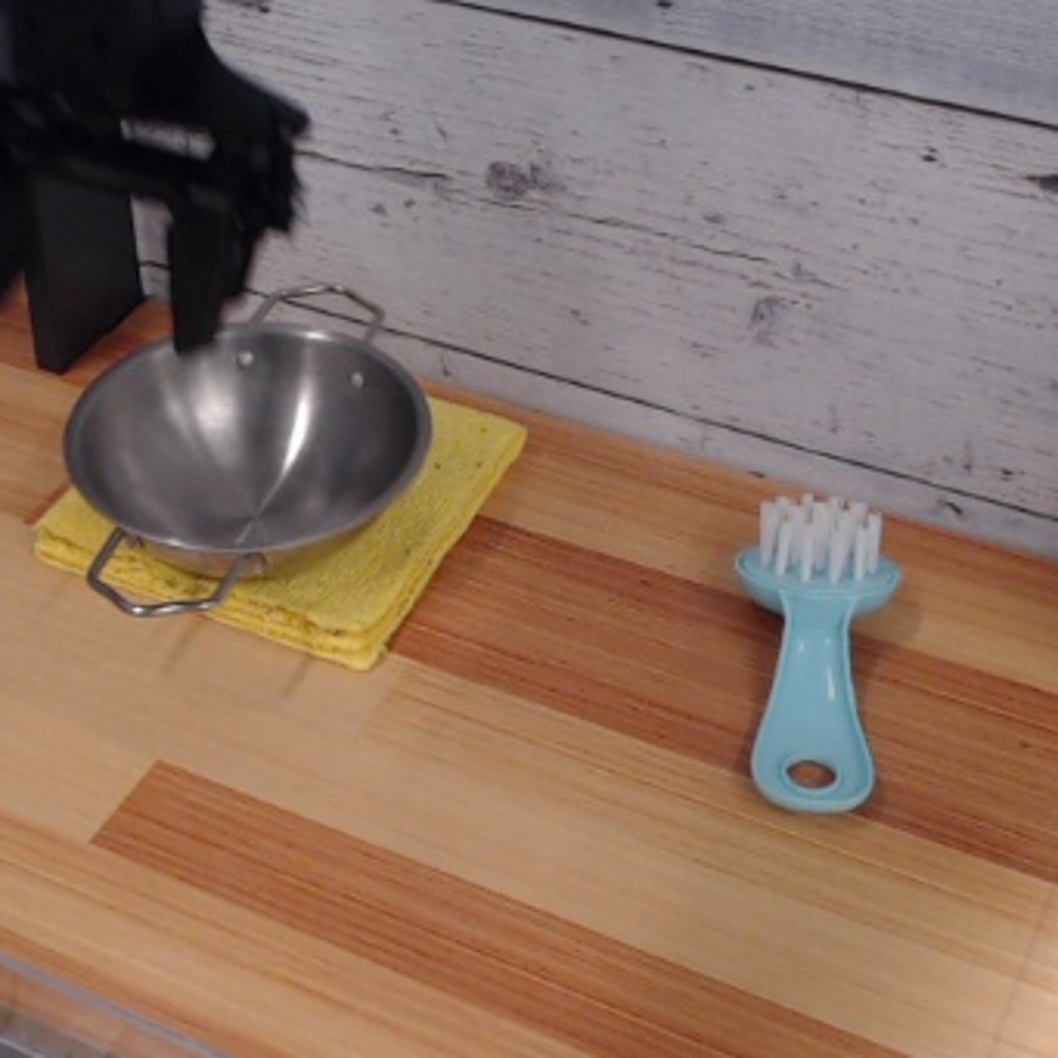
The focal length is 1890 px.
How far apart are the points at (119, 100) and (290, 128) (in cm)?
3.8
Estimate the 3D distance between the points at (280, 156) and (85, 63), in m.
0.05
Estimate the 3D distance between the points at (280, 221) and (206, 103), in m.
0.03
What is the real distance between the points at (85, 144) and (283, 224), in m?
0.05
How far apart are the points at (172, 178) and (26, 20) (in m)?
0.05
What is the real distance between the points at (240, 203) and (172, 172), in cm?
1.8
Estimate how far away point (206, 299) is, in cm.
45.3
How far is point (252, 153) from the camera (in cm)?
43.7
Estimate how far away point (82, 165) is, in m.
0.45
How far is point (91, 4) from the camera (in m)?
0.40
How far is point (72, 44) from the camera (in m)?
0.41
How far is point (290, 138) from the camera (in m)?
0.42
